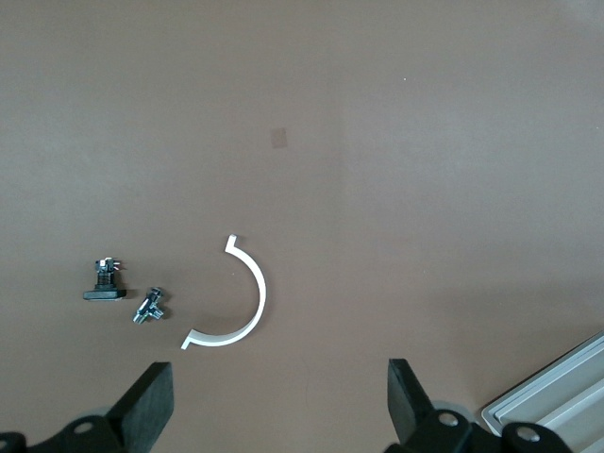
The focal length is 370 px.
I'd like the distance from the camera to the surface at (x=448, y=253). Round it. Don't use digits.
fifty-nine centimetres
What's the camera's distance to the surface at (x=100, y=309)? Round it. Don't use digits.
fifty-eight centimetres
i need the depth for the surface at (x=245, y=212)
Round it. Don't use digits.
fifty-eight centimetres
Let me check the distance from the surface at (x=245, y=212) to the surface at (x=100, y=309). Round it. Don't use digits.
twenty-eight centimetres
From the surface at (x=433, y=133), how far is the surface at (x=279, y=437)? Round it. Don't use digits.
fifty-six centimetres
depth of the surface at (x=433, y=133)
Round it. Don't use digits.
fifty-seven centimetres
The surface at (x=279, y=437) — depth? Round it. Don't use digits.
sixty-one centimetres
